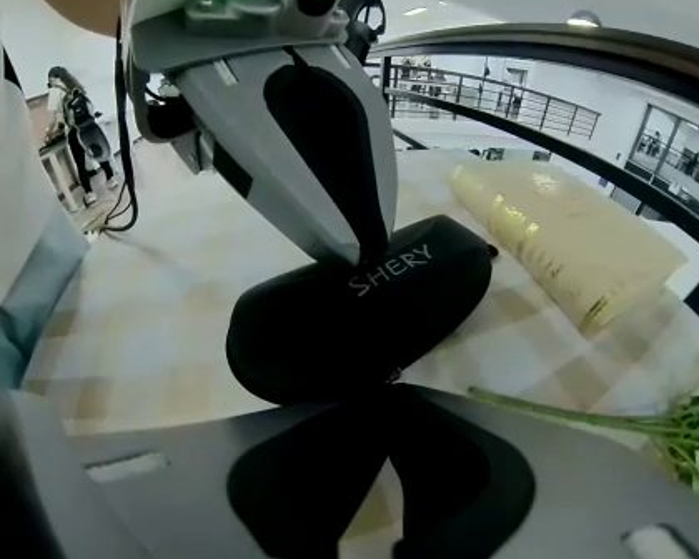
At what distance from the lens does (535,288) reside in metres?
0.166

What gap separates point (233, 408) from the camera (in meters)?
0.124

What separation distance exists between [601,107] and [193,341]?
6668mm

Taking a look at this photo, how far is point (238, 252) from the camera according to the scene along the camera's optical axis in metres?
0.216

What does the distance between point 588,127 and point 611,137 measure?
549 millimetres

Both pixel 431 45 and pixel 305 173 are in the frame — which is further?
pixel 431 45

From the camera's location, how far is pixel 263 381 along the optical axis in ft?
0.327

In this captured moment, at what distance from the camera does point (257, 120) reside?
8.2cm

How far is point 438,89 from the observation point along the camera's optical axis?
12.110 ft

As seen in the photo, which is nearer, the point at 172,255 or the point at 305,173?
the point at 305,173

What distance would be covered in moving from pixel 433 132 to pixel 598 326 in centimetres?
470.0

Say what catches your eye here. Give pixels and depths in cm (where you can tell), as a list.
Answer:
- pale lettering [395, 272]: 10.8 cm
- black glasses case [368, 315]

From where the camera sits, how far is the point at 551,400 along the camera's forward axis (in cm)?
10.7

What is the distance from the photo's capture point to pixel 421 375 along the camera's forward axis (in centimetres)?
13.0

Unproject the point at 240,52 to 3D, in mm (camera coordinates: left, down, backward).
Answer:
(47, -88, -76)

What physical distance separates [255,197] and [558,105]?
6.351 m

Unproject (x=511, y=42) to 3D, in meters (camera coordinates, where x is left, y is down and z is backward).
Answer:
(-0.326, -0.512, -0.335)

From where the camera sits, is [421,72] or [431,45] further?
[421,72]
